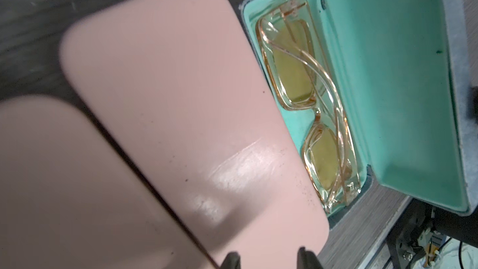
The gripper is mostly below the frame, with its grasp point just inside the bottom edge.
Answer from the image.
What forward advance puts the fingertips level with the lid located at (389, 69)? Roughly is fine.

8 cm from the fingertips.

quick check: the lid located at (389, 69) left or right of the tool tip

Right!

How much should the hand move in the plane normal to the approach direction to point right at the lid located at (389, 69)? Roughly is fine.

Move 8 cm to the right and 6 cm up.

